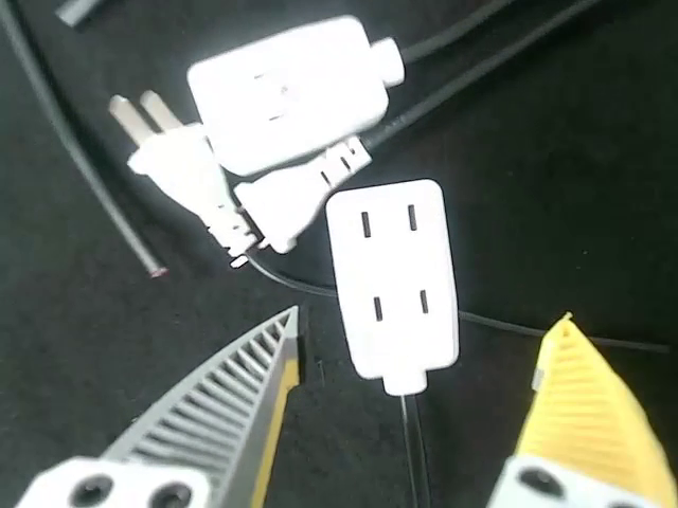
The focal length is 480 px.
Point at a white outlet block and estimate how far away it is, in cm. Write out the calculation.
Location: (394, 277)
Endpoints: (382, 185), (410, 394)
Size in the image = √((410 − 382)² + (394 − 185)²) = 211 px
Real size ≈ 5.5 cm
Depth = focal length × real size / size in the image = 480 × 5.5 / 211 = 12.5 cm
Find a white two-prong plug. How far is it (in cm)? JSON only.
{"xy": [175, 159], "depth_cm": 14.0}
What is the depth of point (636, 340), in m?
0.144
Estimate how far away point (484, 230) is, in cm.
14.7
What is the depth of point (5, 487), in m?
0.170
